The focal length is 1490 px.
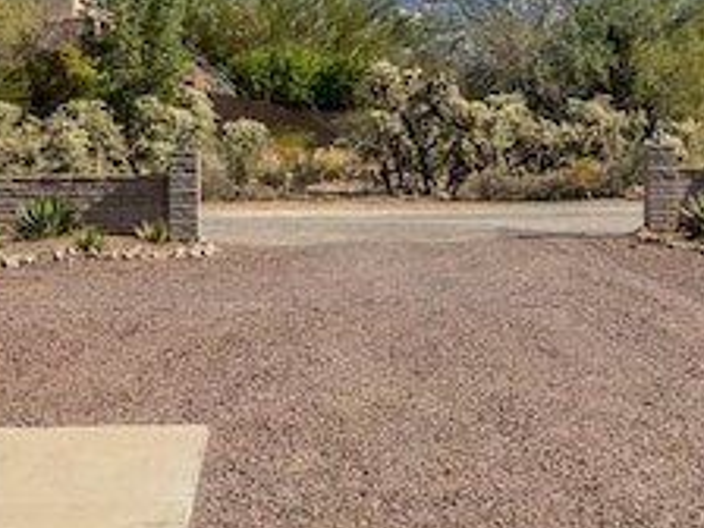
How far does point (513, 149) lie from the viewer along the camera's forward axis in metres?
29.5

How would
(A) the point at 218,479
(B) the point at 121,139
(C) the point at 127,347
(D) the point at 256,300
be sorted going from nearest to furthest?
(A) the point at 218,479, (C) the point at 127,347, (D) the point at 256,300, (B) the point at 121,139

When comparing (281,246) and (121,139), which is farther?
(121,139)

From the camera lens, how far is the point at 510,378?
30.0 feet

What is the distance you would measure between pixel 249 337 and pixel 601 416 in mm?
3737

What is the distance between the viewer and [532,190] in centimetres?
2881

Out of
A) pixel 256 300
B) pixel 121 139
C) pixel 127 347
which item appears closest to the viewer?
pixel 127 347

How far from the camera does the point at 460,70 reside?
39131 mm

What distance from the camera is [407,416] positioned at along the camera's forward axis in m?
8.01

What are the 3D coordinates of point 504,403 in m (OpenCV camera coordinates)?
(0.85, 0.78, 8.32)

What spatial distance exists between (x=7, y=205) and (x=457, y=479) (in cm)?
1333

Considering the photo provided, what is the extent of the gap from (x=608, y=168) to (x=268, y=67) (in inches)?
476

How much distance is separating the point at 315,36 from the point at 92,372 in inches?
1354

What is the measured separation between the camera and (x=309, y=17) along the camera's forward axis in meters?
43.3

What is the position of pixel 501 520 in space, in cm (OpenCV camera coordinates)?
(59, 100, 589)

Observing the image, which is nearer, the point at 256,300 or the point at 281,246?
the point at 256,300

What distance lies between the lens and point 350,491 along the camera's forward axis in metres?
6.39

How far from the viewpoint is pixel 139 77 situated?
35.0 meters

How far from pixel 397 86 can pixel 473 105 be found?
1546mm

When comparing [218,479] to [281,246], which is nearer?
[218,479]

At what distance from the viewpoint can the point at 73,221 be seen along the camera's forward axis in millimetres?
18906

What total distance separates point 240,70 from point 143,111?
8.85m

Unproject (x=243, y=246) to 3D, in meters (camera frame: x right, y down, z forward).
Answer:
(-1.31, -0.23, 18.79)
